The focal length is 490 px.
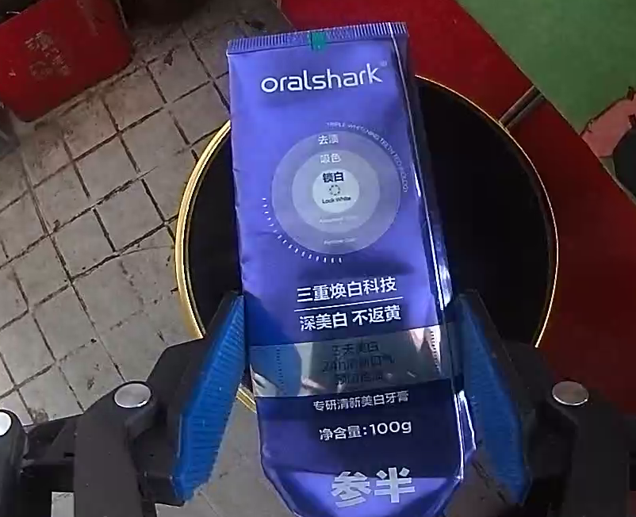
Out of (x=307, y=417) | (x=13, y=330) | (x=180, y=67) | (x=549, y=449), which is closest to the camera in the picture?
(x=549, y=449)

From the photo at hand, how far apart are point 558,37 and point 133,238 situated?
75.5 cm

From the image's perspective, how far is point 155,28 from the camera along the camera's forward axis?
2.704ft

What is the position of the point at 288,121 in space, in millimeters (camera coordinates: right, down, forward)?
(-8, -35, 121)

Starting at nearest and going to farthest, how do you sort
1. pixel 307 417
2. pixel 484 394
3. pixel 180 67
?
pixel 484 394 → pixel 307 417 → pixel 180 67

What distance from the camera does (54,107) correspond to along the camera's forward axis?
0.773 m

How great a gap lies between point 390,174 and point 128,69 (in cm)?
84.6

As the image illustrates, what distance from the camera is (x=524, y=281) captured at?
0.317m

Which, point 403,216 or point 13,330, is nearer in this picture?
point 403,216

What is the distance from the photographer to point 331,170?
11.8 centimetres

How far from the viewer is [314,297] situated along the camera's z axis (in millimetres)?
115

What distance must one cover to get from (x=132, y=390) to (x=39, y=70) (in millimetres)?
789

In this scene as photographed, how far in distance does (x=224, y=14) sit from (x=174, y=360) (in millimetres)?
898

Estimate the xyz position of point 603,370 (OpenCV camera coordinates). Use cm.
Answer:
(33.0, 14.5, 49.5)

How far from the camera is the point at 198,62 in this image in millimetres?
819

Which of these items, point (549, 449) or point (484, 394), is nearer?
point (549, 449)

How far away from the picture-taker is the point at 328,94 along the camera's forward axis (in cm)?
12.2

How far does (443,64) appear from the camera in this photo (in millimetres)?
432

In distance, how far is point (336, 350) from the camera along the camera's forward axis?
0.370 ft

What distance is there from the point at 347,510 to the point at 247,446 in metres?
0.670

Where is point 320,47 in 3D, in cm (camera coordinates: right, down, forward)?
(0.0, -5.7, 12.4)

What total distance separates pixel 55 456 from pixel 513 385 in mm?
81
